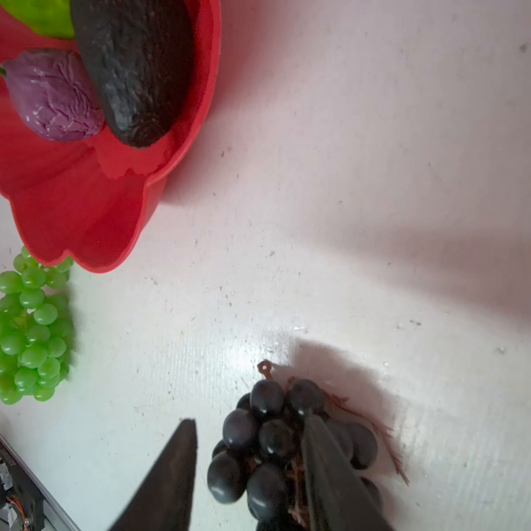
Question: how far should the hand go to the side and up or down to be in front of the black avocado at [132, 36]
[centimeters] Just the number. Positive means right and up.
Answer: [-5.9, 11.5]

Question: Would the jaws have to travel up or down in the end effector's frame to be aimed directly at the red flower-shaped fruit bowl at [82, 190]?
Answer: up

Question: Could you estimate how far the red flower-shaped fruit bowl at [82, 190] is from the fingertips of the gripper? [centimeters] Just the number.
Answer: 22.8

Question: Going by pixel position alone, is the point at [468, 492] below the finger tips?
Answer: yes

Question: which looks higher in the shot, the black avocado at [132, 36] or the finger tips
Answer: the black avocado at [132, 36]

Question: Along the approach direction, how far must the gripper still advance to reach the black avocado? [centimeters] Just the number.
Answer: 10.8

